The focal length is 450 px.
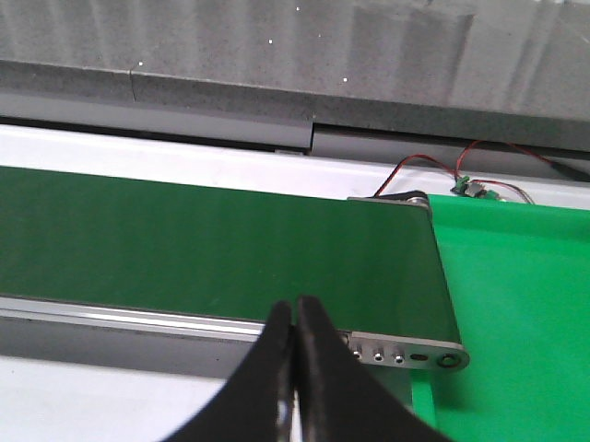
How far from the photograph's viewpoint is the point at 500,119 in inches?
21.20

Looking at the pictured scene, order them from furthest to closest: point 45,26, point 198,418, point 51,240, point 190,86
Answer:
point 45,26 > point 190,86 > point 51,240 > point 198,418

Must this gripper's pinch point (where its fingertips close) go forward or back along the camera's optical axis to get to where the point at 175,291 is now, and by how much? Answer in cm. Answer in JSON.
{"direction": "forward", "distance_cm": 20.8}

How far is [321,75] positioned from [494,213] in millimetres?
268

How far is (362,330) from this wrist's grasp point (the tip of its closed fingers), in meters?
0.20

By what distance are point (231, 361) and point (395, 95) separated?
372 millimetres

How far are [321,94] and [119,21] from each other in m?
0.36

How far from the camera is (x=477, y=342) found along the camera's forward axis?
38.6cm

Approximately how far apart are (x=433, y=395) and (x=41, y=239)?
0.32 meters

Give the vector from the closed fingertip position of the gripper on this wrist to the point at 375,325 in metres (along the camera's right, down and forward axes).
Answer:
(0.054, 0.047, 0.195)

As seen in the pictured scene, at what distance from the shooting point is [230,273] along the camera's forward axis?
13.48 inches

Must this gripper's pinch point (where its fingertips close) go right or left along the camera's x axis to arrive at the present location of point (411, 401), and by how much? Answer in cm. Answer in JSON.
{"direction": "right", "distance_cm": 8.3}

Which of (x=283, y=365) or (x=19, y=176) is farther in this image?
(x=19, y=176)

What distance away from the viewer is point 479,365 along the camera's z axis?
369 mm

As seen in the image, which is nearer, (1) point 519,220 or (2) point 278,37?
(1) point 519,220

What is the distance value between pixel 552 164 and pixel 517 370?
0.33m

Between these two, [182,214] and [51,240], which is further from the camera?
[182,214]

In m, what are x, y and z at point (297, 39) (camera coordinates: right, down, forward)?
(0.008, -0.258, 0.686)

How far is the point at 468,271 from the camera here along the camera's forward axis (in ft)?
1.49

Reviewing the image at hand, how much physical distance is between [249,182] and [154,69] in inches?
7.14

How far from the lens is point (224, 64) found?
0.59m

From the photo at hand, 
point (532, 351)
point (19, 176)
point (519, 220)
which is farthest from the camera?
point (519, 220)

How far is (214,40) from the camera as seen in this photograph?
65.6cm

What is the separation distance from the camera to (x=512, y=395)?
34.8 centimetres

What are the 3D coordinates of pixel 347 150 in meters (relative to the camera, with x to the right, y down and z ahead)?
(0.073, -0.080, 0.605)

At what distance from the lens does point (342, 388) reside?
73mm

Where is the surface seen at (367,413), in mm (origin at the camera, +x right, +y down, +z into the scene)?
(11, 29, 66)
